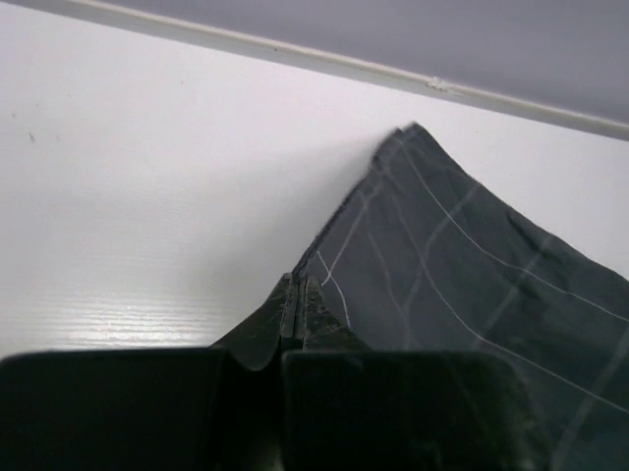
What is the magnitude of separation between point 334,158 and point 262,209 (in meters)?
0.10

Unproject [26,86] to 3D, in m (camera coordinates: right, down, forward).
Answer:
(-0.263, -0.140, 0.343)

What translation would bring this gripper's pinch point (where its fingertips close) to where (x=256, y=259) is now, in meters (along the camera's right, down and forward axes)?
(-0.050, 0.000, 0.201)

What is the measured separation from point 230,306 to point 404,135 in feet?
0.88

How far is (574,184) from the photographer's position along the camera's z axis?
0.49m

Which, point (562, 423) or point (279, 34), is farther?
point (279, 34)

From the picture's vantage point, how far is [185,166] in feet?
1.18

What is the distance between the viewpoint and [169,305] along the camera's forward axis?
322 mm

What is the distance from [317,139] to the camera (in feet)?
1.33

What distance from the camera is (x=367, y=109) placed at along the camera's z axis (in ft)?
1.43

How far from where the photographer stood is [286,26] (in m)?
0.43

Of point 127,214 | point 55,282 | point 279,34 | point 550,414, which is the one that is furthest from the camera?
point 279,34

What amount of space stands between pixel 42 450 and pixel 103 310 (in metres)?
0.32

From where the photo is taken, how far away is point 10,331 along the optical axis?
0.944 feet

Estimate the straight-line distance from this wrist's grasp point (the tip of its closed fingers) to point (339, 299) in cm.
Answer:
19.5

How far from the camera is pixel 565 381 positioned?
0.37 meters

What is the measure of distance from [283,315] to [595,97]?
606 mm

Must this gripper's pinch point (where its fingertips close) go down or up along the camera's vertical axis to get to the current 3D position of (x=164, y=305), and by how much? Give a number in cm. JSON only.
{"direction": "down", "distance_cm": 3.8}

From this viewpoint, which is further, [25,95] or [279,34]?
[279,34]

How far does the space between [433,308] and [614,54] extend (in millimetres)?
376

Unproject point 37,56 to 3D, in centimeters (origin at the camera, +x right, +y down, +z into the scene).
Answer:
(-26.0, -17.2, 35.5)

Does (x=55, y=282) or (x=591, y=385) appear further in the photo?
(x=591, y=385)

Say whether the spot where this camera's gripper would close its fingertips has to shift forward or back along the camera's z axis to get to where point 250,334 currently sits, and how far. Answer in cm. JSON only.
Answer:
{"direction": "back", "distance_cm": 6.1}

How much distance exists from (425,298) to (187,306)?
0.22 metres

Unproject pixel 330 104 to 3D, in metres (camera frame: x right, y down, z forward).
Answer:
(0.015, -0.151, 0.425)

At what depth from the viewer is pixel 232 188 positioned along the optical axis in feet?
1.20

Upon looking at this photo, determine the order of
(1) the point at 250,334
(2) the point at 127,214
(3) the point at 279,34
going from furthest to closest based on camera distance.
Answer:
(3) the point at 279,34 → (2) the point at 127,214 → (1) the point at 250,334
